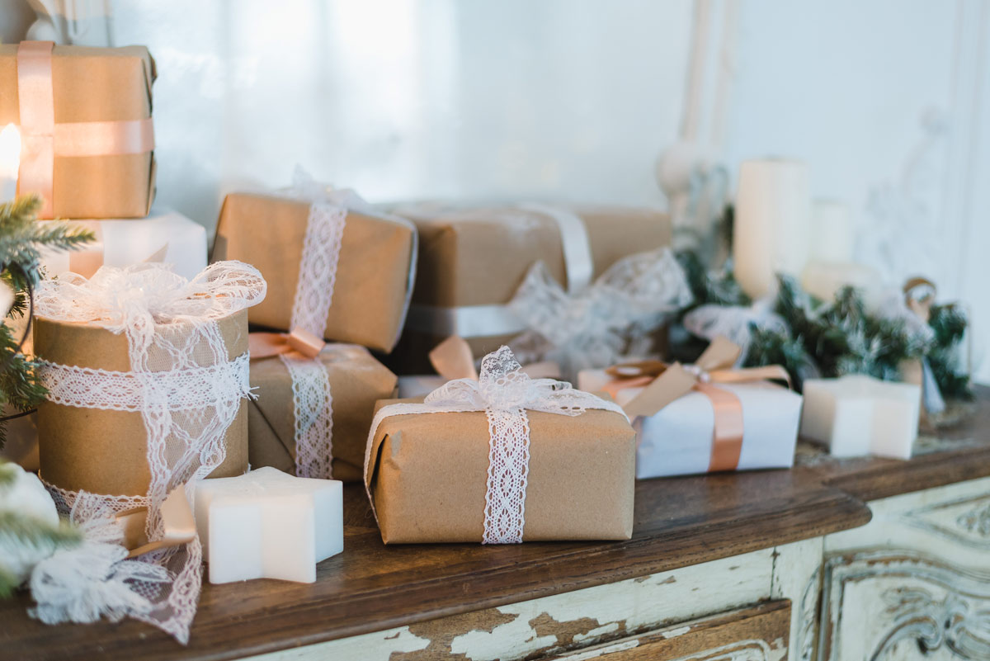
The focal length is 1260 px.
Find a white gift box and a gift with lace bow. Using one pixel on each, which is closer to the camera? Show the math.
White gift box: at (696, 428), depth: about 99.4 cm
Gift with lace bow: at (144, 410), depth: about 82.2 cm
Compare the depths: 82.2 < 99.4
Answer: gift with lace bow
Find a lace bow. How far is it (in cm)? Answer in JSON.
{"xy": [503, 430], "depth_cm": 85.3}
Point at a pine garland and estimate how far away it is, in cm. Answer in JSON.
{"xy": [837, 332], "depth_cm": 115.0}
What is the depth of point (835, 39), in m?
1.49
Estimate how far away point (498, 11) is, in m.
1.23
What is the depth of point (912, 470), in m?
1.05
